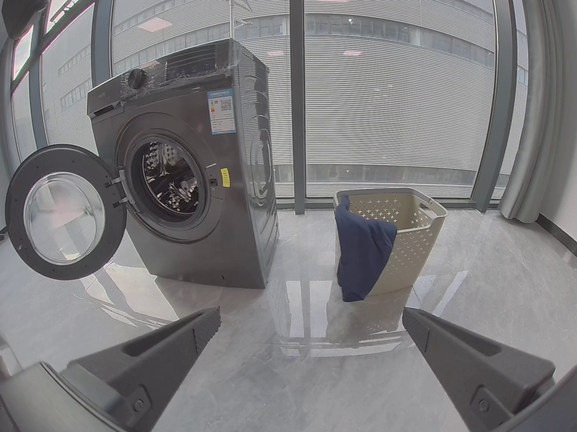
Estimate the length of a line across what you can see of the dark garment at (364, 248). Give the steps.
Real size ≈ 14.4 cm
Opposite edges: (340, 249), (392, 247)
Size in the image = √((392 - 340)² + (249 - 247)²) = 52 px
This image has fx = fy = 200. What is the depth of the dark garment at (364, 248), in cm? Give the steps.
Depth = focal length × real size / size in the image = 200 × 14.4 / 52 = 55.4 cm
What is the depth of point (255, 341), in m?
0.57
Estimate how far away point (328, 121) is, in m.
1.17
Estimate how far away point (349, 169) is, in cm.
133.5
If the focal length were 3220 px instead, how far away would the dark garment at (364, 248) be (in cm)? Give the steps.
Depth = focal length × real size / size in the image = 3220 × 14.4 / 52 = 891.7 cm
